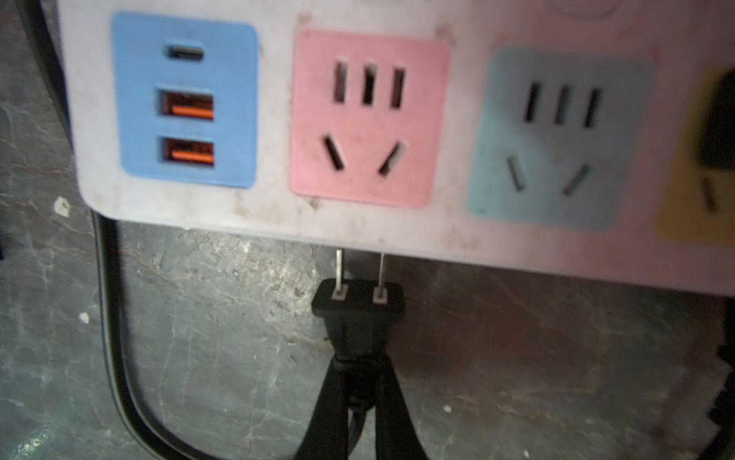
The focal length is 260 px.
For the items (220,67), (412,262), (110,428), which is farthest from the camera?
(110,428)

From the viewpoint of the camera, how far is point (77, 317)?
10.8 centimetres

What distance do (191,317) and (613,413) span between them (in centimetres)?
17.1

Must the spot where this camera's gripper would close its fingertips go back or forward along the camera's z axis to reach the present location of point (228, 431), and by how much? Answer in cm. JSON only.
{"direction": "forward", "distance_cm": 1.9}

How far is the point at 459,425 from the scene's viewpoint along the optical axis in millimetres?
106

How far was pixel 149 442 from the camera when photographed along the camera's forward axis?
0.380 ft

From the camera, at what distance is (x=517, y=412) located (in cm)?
10.4

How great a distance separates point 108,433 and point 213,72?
0.159 meters

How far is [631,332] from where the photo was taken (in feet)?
0.310

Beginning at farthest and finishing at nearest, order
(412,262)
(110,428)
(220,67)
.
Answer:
(110,428) > (412,262) > (220,67)

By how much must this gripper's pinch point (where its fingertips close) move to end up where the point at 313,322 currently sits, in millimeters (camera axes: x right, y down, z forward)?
(-20, -15, 6)

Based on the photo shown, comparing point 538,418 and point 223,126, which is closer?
point 223,126

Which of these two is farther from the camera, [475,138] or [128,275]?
[128,275]

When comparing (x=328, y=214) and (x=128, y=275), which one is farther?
(x=128, y=275)

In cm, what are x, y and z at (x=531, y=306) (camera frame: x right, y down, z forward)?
(6.2, 2.8, 9.5)

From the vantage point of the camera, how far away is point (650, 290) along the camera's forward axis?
3.58 inches

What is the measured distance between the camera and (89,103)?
0.212 feet

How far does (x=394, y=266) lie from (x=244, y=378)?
0.256 feet

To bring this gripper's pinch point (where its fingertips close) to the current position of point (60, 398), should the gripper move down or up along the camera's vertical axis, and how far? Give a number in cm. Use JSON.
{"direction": "down", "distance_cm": 2.3}

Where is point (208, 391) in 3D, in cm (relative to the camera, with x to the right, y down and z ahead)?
(-6.7, 6.6, 11.1)

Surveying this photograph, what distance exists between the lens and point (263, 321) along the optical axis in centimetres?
10.3

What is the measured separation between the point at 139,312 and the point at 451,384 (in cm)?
13.0

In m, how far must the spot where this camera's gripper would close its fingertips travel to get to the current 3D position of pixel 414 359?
0.021

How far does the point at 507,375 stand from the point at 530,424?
2.4cm

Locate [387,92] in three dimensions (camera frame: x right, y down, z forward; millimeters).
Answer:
(6, -29, 59)

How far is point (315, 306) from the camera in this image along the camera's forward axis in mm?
78

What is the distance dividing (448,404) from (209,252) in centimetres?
11.0
